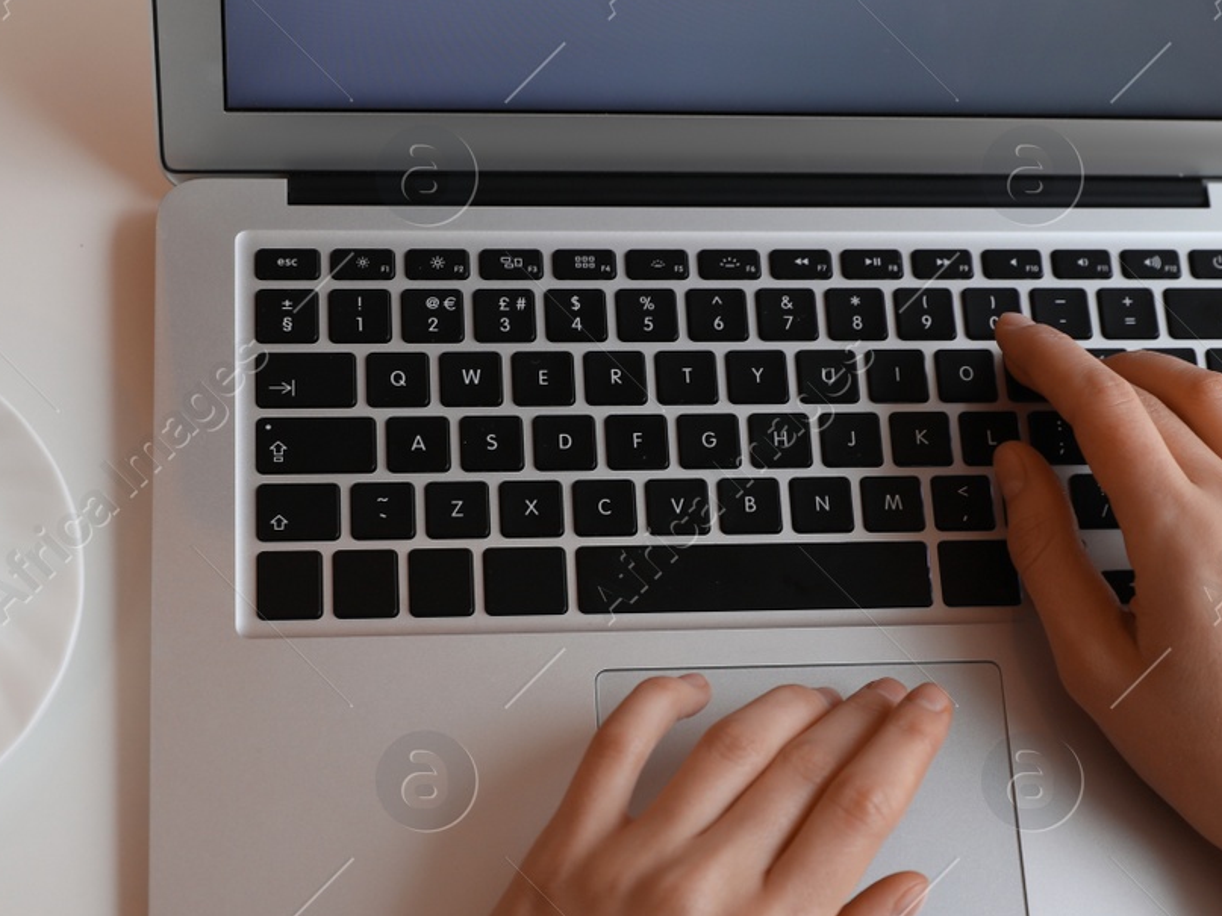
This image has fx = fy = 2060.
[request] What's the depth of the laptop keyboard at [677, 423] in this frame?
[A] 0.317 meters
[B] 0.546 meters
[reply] B
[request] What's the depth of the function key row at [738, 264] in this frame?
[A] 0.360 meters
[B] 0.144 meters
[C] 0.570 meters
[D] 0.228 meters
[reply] C
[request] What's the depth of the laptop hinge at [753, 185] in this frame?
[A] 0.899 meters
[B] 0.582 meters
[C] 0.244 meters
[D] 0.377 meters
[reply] B
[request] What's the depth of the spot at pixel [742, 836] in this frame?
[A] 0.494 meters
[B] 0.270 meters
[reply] A
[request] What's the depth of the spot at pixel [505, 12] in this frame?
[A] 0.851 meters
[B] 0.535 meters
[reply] B
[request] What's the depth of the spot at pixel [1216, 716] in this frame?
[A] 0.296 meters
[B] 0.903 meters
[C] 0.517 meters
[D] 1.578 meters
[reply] C
